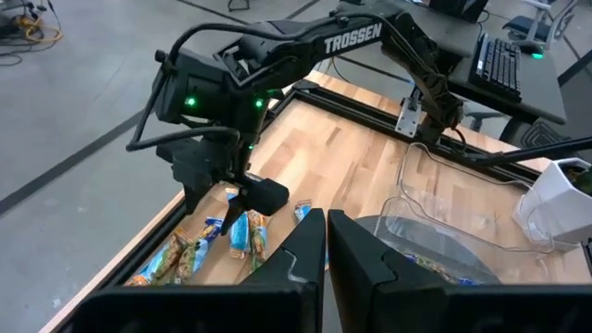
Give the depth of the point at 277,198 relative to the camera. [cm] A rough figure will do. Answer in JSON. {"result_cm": 38}
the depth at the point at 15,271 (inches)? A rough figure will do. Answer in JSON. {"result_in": 46}
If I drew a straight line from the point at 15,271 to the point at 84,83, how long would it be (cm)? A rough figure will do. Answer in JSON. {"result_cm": 135}
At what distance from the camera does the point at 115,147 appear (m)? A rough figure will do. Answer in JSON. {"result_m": 1.70}
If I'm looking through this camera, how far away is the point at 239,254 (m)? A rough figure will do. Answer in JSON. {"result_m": 0.47}
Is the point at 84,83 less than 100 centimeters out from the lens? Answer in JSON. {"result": false}
